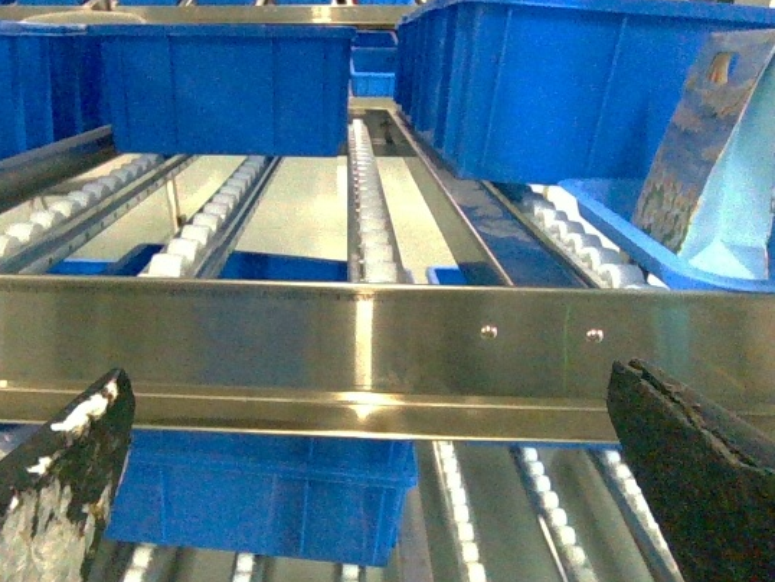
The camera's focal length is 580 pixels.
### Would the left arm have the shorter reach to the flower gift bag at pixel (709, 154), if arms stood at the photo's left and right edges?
No.

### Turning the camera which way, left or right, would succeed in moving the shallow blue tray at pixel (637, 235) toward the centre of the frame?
Right.

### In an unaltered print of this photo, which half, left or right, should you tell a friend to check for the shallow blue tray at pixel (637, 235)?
Right.

